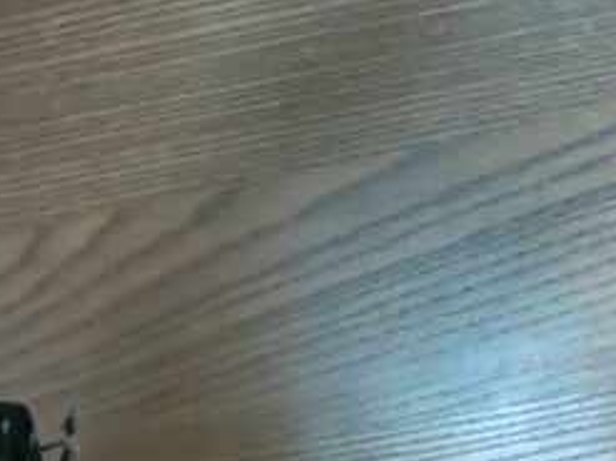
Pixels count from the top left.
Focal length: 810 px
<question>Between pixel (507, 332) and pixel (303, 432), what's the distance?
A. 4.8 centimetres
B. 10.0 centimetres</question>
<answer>B</answer>
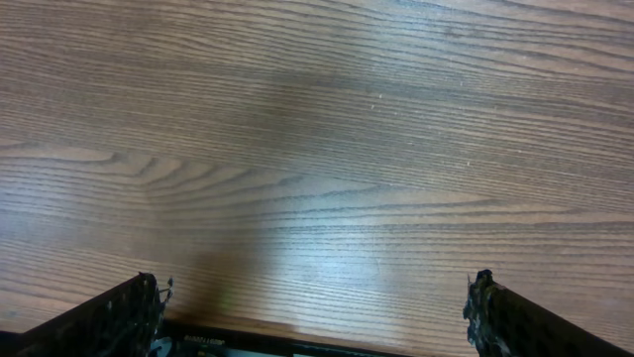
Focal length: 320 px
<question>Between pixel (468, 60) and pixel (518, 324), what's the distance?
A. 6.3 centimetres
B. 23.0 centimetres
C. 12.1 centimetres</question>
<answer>B</answer>
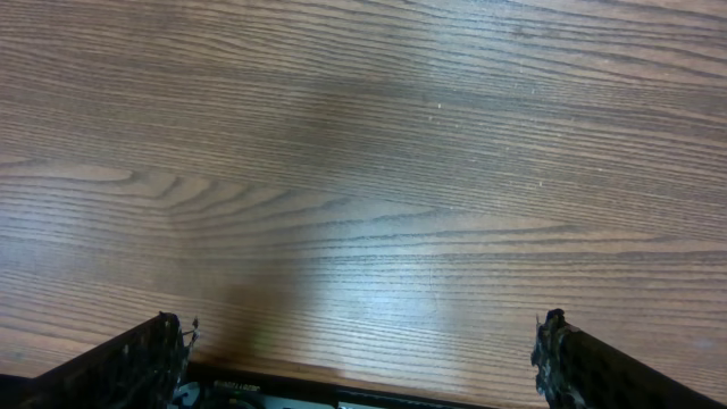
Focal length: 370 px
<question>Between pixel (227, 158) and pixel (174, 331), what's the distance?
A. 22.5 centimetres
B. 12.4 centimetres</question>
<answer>A</answer>
